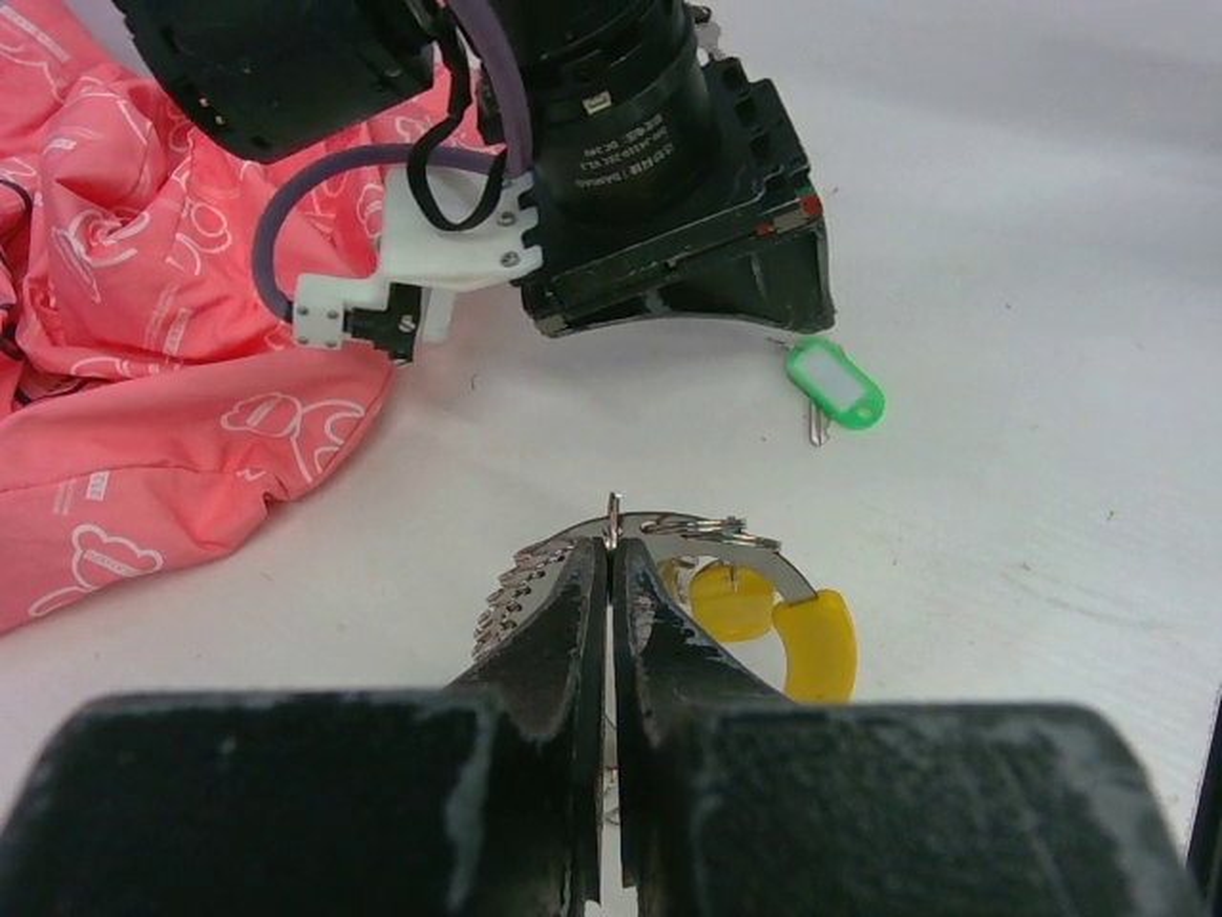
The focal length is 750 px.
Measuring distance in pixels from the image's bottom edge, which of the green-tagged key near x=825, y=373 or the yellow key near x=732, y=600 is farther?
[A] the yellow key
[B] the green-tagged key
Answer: B
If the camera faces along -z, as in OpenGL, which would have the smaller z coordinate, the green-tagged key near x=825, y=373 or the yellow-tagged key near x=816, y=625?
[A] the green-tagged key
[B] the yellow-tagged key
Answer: A
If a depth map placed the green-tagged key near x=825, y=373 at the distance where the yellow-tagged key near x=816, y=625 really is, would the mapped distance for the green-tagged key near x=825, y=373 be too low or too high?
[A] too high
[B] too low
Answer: B
